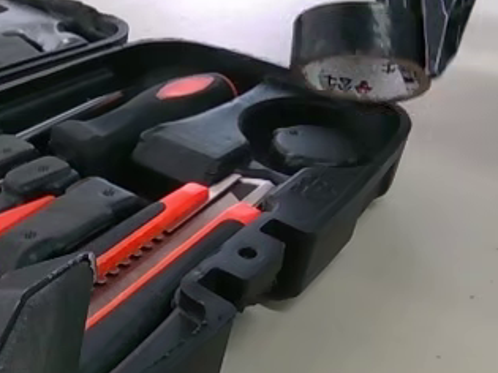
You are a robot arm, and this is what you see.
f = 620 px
- the small dark tape roll physical width: 4.1 cm.
- the small dark tape roll observed depth: 19.6 cm.
